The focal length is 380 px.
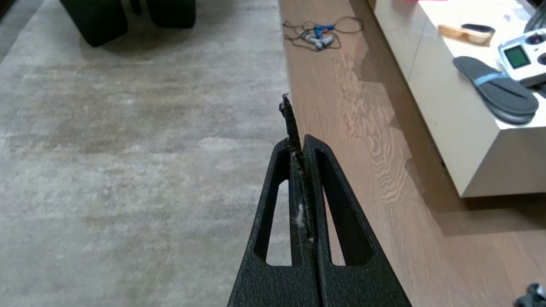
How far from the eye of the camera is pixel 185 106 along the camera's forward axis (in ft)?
5.301

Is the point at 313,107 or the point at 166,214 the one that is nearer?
the point at 166,214

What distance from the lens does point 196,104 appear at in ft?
5.318

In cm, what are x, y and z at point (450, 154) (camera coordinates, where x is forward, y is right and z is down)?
(120.0, 55.5, 0.5)

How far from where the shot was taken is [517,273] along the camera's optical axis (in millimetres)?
1096

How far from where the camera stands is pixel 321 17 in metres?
2.095

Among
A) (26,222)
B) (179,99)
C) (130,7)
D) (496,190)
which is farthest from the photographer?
(130,7)

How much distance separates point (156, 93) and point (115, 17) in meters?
0.550

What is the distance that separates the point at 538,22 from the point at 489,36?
166 mm

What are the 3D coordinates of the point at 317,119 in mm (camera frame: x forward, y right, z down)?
(1558, 176, -139)

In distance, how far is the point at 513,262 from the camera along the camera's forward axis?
1.119m

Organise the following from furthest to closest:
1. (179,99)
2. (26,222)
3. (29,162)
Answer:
1. (179,99)
2. (29,162)
3. (26,222)

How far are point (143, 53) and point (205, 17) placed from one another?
0.429 meters

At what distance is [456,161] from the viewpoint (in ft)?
3.831

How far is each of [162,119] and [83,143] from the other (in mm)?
320

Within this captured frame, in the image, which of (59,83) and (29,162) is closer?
(29,162)

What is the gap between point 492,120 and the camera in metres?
0.969

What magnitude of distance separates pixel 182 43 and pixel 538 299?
5.820 feet

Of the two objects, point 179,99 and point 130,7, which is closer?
point 179,99

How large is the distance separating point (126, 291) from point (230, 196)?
1.427 ft

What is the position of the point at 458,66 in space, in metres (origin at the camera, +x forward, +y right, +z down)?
(1.081, 0.520, -0.246)

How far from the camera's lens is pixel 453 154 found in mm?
1182

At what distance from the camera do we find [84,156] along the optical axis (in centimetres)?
143.3
